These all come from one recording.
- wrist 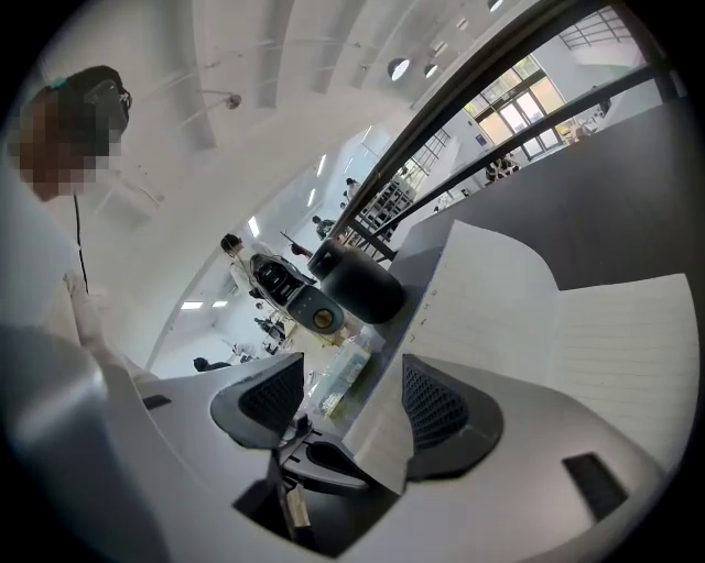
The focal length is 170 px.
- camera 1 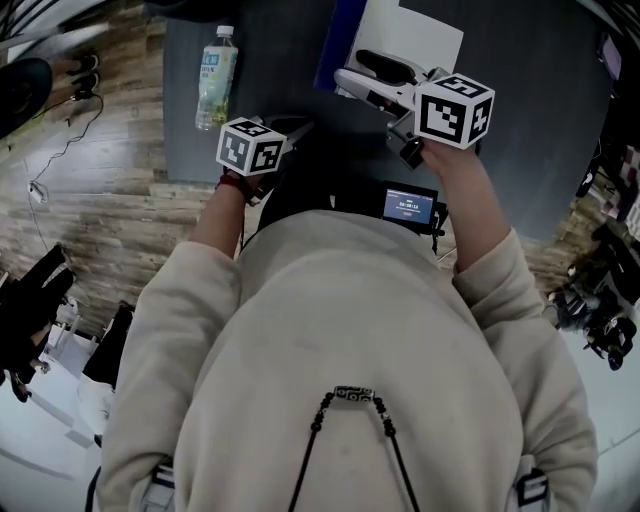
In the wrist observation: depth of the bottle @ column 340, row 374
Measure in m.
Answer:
0.28
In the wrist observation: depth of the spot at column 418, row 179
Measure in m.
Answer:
4.27
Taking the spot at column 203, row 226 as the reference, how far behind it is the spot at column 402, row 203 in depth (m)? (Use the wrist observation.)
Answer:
2.28
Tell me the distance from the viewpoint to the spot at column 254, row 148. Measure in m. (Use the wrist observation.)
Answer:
2.14
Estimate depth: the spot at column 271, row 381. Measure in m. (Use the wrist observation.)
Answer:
0.06
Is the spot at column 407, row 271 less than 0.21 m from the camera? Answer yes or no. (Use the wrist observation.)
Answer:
No
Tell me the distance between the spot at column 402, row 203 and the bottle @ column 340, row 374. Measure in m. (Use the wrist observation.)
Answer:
4.50
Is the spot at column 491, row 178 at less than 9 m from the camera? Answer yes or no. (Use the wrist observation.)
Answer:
Yes
